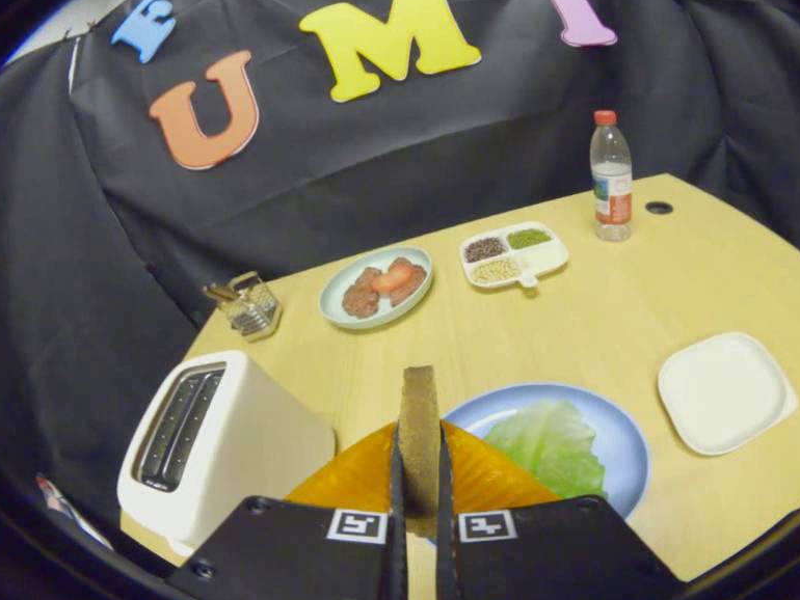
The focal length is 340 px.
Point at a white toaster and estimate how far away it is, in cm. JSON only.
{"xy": [231, 442], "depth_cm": 16.7}
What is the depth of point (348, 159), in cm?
72.3
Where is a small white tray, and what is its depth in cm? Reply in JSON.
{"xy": [540, 257], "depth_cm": 49.7}
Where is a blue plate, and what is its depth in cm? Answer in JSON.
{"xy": [618, 439], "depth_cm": 21.2}
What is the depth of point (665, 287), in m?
0.375
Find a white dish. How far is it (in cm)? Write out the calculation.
Location: (378, 261)
Edges: (324, 315), (432, 261)
Span in pixels = √((432 − 324)² + (315 − 261)²) = 121 px
Actual span ≈ 20.9 cm
Distance from the camera = focal length × actual span ÷ span in pixels = 340 × 20.9 ÷ 121 = 58.7 cm
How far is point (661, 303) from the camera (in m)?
0.353
